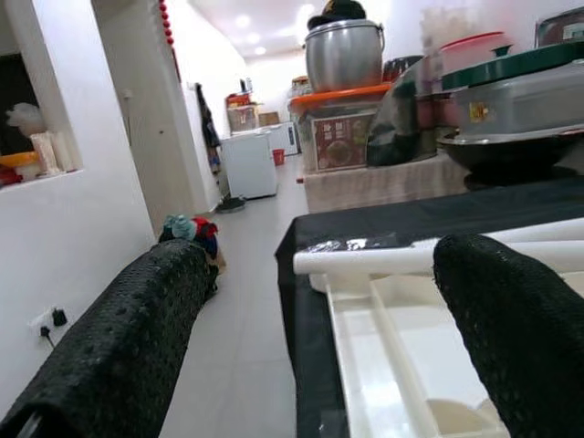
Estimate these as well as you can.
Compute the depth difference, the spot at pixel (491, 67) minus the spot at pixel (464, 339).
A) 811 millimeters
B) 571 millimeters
A
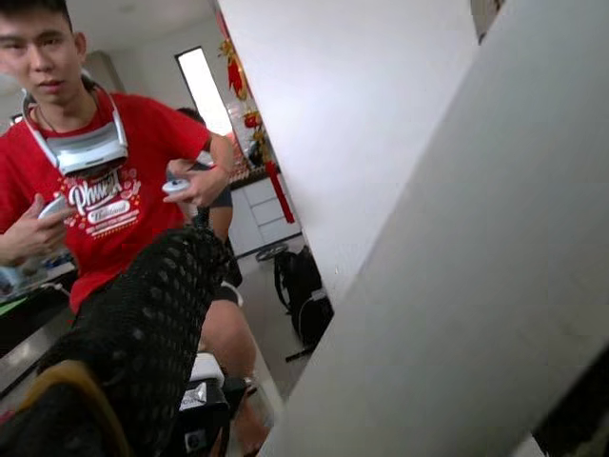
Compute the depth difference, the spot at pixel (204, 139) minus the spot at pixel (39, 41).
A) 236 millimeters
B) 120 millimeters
A
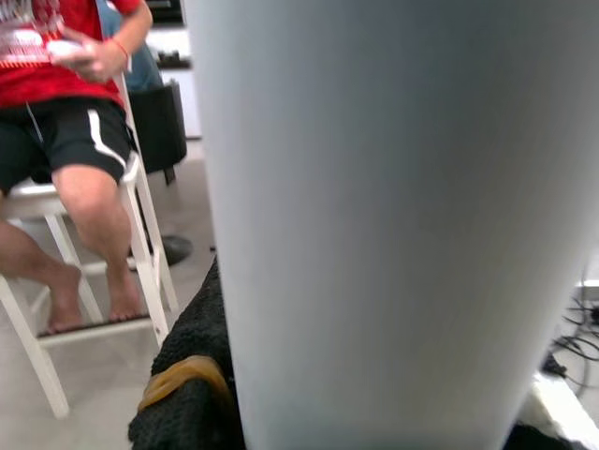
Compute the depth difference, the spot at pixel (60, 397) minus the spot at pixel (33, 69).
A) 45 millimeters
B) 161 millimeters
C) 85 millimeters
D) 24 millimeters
B
